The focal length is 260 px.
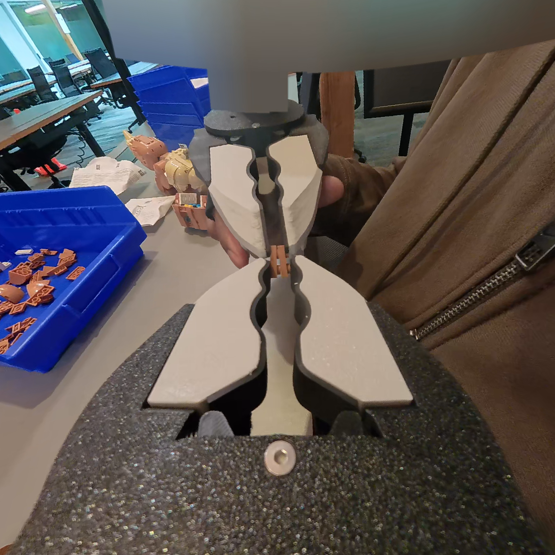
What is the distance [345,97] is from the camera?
4.845 ft

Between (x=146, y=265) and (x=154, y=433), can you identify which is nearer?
(x=154, y=433)

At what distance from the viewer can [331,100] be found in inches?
58.30

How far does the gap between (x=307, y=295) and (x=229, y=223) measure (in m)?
0.063

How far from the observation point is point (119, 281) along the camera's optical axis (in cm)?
35.2

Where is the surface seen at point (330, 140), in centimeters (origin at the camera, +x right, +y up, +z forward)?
(33.2, 85.2, 163.7)

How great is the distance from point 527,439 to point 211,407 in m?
0.112

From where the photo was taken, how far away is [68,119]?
2.370 m

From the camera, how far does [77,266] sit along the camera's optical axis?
0.403 m

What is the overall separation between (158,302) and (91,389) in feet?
0.355

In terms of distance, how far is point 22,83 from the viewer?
4735mm

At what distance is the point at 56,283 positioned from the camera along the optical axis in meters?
0.384

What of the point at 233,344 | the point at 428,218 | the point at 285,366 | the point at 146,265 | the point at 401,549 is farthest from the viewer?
the point at 146,265

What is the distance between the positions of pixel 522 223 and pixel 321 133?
0.123 metres

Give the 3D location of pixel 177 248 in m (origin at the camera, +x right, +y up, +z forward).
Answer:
(-0.148, 0.042, 0.391)

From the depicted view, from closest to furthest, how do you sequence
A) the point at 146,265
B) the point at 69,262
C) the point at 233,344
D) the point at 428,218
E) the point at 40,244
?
the point at 233,344 → the point at 428,218 → the point at 146,265 → the point at 69,262 → the point at 40,244

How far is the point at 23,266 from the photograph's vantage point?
0.406m

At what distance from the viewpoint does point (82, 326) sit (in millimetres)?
308

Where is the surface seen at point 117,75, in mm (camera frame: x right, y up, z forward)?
(-2142, 2694, 3567)

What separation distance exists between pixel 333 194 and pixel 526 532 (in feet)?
0.537

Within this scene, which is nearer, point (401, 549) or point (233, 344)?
point (401, 549)

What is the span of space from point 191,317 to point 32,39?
8.004m

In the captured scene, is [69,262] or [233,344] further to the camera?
[69,262]
